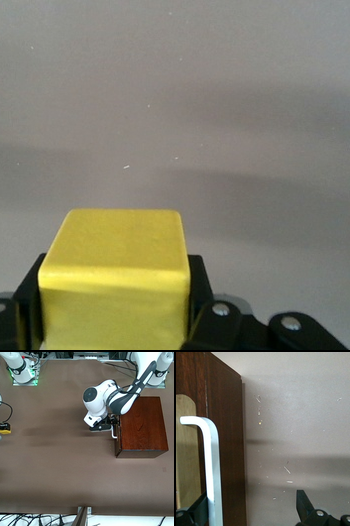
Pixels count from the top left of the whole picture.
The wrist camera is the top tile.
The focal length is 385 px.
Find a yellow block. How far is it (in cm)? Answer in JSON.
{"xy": [116, 280], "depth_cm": 12.3}
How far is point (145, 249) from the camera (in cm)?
13.7
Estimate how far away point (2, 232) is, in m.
0.33
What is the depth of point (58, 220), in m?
0.32
